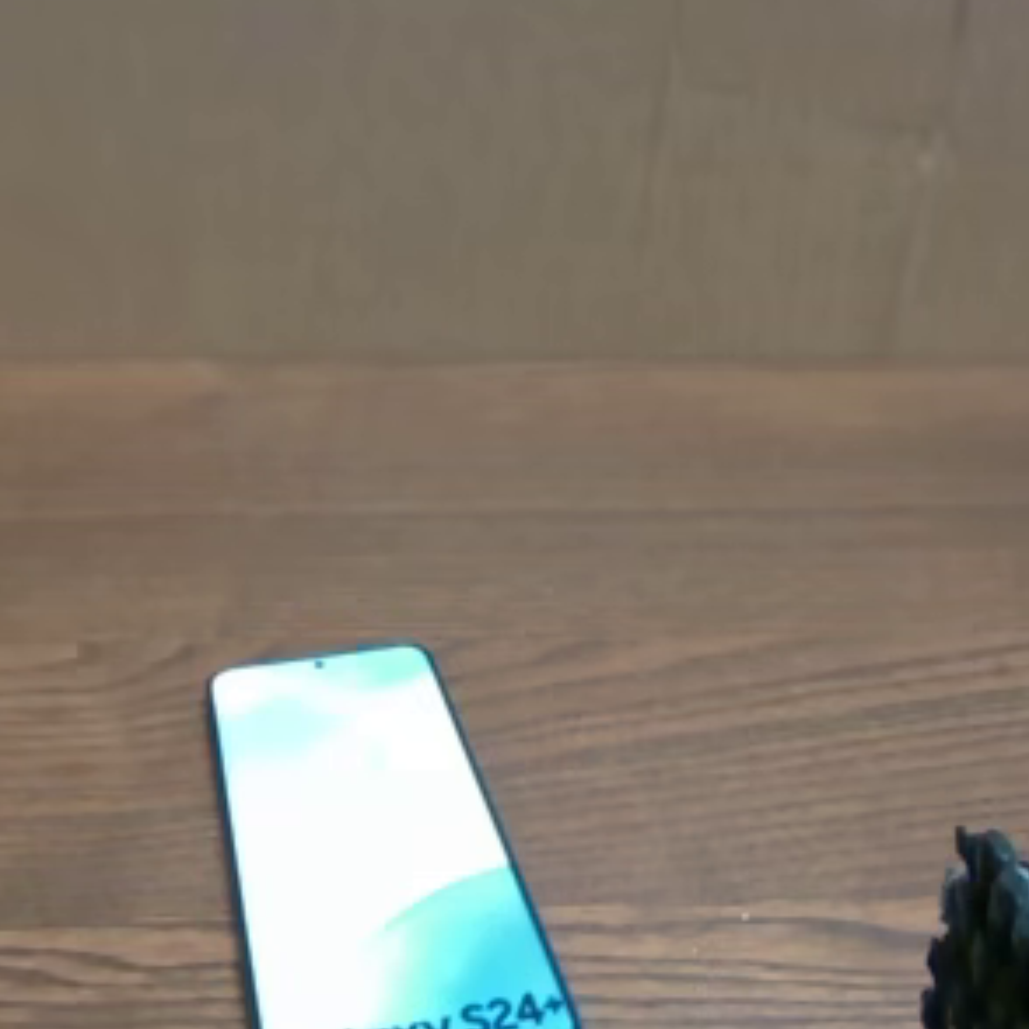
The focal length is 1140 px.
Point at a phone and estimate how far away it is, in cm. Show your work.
Location: (400, 974)
Edges: (241, 902), (515, 865)
Apparent size = sqrt((515 - 241)^2 + (902 - 865)^2) = 276 px
Actual size: about 7.3 cm
Distance from the camera = focal length * actual size / apparent size = 1140 * 7.3 / 276 = 30.2 cm
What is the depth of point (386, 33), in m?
0.549
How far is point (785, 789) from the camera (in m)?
0.348
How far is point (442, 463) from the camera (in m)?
0.523
